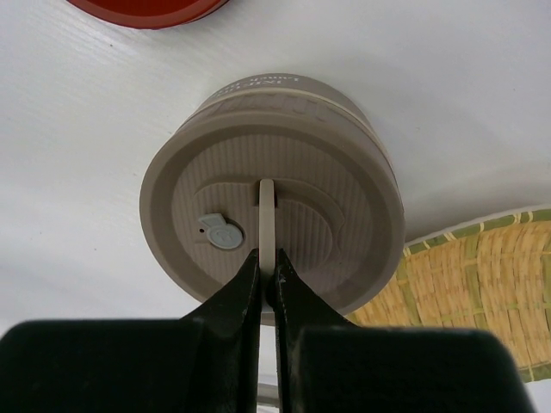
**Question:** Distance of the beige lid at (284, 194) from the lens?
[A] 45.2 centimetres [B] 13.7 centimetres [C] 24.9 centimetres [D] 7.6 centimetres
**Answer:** B

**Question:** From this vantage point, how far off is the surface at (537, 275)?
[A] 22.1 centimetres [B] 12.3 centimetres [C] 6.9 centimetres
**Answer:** A

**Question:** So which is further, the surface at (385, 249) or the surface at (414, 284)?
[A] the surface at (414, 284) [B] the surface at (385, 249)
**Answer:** A

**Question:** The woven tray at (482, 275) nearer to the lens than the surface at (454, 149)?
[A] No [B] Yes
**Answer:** A

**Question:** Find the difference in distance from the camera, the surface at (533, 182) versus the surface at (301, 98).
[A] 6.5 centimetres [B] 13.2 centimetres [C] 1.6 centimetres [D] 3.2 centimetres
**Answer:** A

